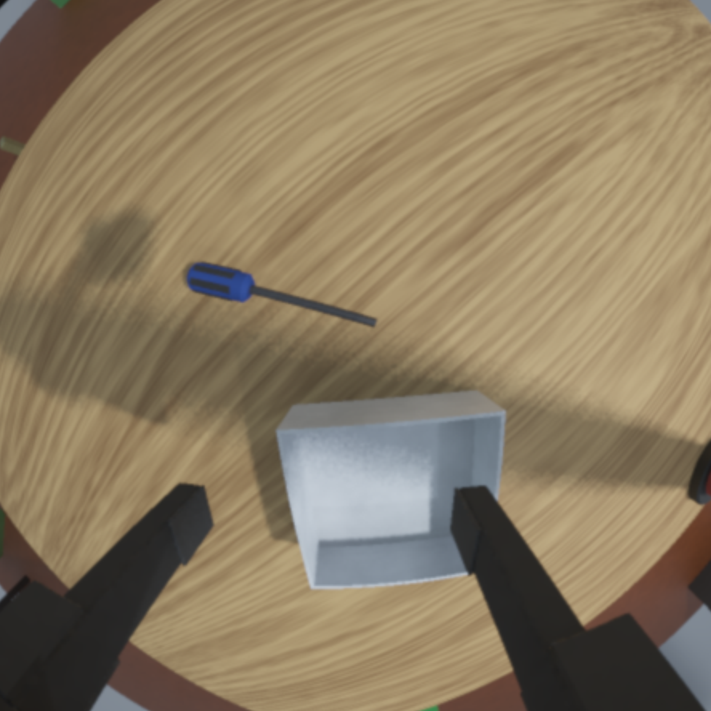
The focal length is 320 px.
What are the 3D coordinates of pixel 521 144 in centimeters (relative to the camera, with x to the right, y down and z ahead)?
(11.5, -15.2, 17.5)

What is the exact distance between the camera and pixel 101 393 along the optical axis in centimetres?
20.4

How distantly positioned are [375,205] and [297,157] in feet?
0.20

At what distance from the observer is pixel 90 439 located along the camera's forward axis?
210mm

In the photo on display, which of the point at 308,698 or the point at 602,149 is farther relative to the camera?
the point at 308,698

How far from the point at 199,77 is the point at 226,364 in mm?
232

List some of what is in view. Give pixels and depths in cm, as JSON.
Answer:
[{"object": "tray", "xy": [386, 482], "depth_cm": 20.6}, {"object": "screwdriver", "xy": [244, 285], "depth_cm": 17.5}]

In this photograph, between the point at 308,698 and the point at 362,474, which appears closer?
the point at 362,474

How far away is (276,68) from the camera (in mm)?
168

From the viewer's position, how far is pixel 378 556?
7.89 inches

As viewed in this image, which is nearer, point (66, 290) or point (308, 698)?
point (66, 290)

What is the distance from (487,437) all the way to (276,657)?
0.35m

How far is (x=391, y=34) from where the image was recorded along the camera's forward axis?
0.531 feet

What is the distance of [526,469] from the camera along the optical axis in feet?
0.68

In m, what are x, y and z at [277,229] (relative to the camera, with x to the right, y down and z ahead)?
(-0.049, -0.078, 0.187)

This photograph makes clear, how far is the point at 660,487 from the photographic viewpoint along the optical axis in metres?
0.21

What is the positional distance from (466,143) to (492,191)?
0.04m

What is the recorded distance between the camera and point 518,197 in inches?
7.13
